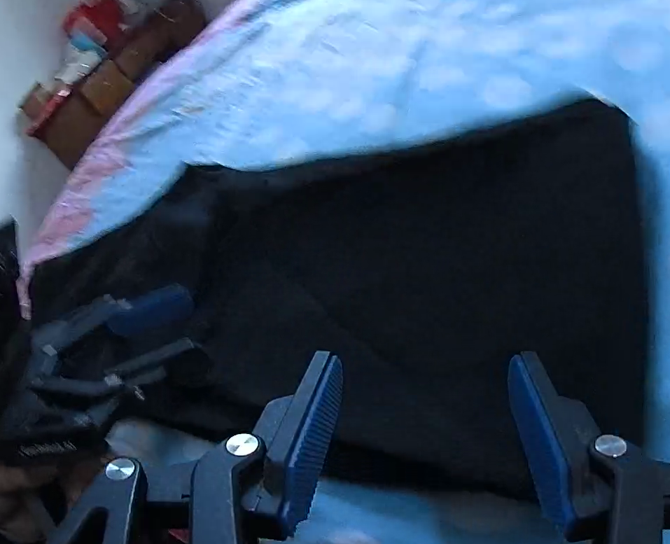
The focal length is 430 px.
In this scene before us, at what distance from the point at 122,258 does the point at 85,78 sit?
6.321 feet

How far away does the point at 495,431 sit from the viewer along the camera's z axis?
124mm

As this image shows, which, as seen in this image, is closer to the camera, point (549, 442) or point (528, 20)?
point (549, 442)

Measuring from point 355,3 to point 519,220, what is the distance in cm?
51.4

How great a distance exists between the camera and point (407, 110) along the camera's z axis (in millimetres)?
276

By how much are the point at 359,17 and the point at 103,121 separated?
1.818 meters

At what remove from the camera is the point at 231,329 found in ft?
0.782

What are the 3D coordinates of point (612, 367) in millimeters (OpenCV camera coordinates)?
(81, 30, 106)

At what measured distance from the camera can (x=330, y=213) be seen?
0.231 m

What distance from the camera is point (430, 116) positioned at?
0.257 meters

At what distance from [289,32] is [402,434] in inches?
24.51

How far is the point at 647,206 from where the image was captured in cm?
13.0

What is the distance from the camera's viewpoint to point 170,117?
25.28 inches

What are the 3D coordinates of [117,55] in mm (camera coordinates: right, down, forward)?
(-1209, -1088, 1860)

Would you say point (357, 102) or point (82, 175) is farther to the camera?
point (82, 175)

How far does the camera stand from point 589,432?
0.073m

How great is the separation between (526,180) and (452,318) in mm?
65

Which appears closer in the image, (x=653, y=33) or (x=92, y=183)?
(x=653, y=33)

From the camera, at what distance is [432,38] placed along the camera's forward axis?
1.086ft

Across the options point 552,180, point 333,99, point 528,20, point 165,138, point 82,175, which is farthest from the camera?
point 82,175

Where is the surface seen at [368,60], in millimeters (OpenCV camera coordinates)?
(25, -198, 370)

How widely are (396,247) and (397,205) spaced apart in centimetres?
2.4

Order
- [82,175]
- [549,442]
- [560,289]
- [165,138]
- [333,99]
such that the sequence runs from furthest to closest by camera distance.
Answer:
[82,175] > [165,138] > [333,99] > [560,289] > [549,442]
